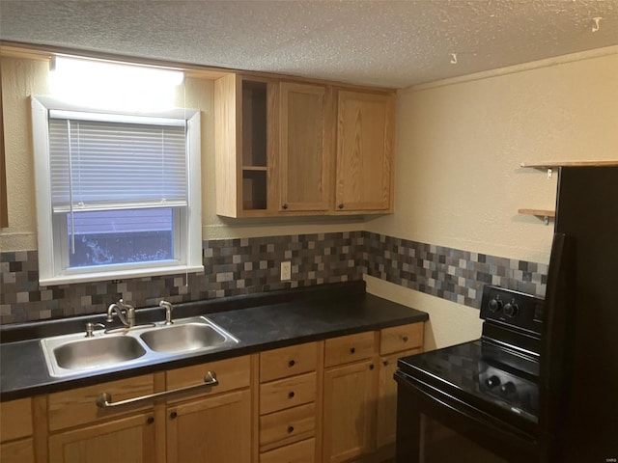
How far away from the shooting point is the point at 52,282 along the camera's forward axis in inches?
88.0

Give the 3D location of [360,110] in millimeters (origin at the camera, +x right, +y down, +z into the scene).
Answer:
(285, -668, 2750)

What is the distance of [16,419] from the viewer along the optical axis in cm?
172

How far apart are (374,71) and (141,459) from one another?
77.2 inches

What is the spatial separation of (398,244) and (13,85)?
2.07 m

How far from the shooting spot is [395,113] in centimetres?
287

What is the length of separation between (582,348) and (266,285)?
182cm

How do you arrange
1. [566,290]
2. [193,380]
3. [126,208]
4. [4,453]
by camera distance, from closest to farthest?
[566,290]
[4,453]
[193,380]
[126,208]

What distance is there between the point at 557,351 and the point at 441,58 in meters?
1.31

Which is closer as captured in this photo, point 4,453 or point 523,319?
point 4,453

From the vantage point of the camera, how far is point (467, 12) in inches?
58.8

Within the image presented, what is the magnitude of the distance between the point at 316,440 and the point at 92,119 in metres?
1.86

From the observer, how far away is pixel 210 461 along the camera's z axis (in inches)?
83.9

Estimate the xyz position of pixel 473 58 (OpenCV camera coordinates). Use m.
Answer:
(0.69, -0.73, 2.09)

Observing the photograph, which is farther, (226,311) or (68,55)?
(226,311)

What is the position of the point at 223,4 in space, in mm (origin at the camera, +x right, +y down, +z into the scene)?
(-249, -661, 1451)

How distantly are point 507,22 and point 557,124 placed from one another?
645 mm

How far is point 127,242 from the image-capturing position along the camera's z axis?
2.51 metres

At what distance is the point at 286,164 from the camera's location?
256 centimetres

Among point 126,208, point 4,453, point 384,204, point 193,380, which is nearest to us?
point 4,453

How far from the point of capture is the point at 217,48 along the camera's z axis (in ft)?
6.42

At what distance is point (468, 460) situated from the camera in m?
1.78

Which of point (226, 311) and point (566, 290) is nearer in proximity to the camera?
point (566, 290)
